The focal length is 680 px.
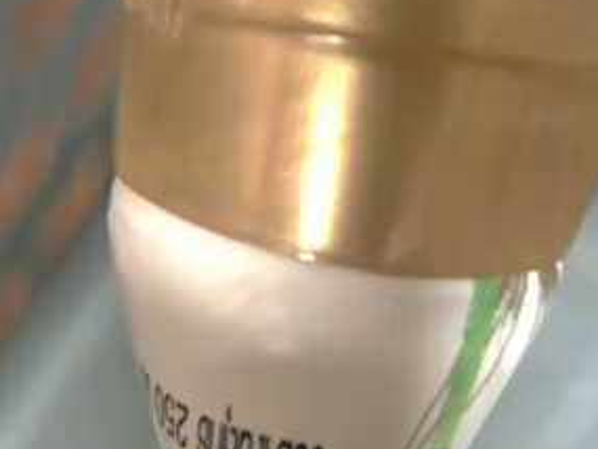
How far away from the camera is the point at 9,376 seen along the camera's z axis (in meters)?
0.19

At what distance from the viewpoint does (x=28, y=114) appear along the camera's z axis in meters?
0.15

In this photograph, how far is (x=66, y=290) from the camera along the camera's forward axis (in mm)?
194

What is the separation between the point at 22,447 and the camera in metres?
0.20

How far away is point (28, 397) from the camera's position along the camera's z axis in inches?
7.70

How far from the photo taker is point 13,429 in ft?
0.64

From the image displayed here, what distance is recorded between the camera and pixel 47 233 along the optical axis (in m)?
0.18

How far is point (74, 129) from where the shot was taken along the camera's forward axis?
0.17m

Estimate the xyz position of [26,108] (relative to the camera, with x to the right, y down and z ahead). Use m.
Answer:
(-0.060, -0.026, 0.151)

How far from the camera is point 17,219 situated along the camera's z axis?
167 millimetres
